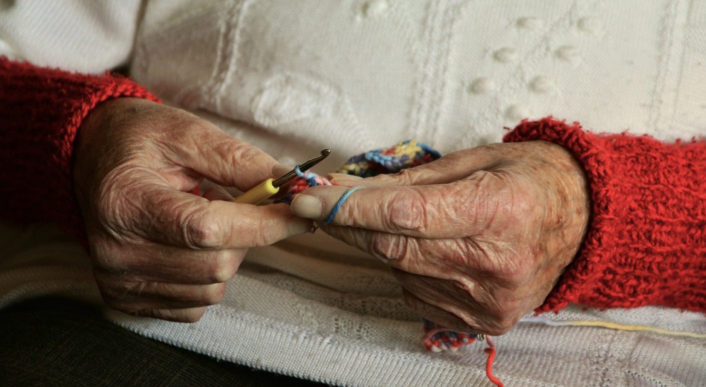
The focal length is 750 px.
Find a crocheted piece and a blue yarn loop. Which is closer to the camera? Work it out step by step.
Crocheted piece: at (390, 159), depth ≈ 37.1 cm
Blue yarn loop: at (340, 204), depth ≈ 30.5 cm
Depths: 30.5 < 37.1
Closer to the camera: blue yarn loop
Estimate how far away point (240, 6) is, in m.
0.419
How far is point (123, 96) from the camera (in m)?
0.390
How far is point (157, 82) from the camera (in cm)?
46.2
